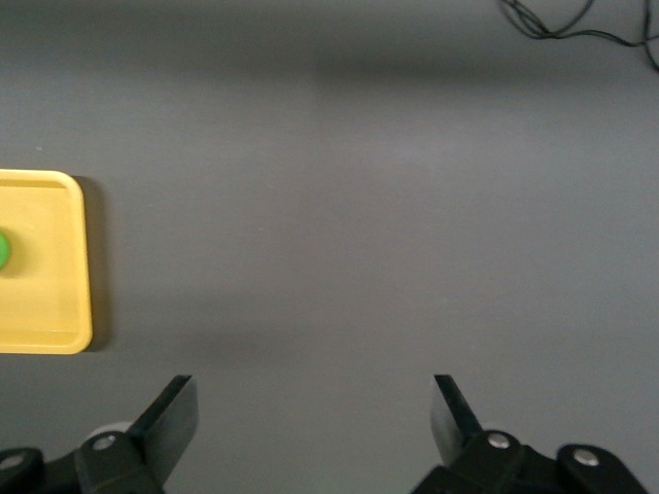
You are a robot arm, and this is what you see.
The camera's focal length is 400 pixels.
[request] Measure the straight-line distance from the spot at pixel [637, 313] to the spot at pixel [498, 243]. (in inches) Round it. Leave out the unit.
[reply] 10
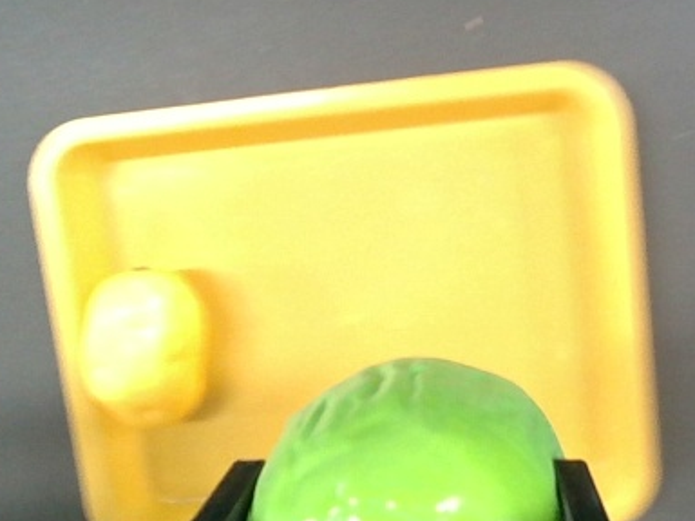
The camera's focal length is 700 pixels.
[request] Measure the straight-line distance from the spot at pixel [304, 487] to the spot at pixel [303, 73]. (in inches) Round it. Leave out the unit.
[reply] 12
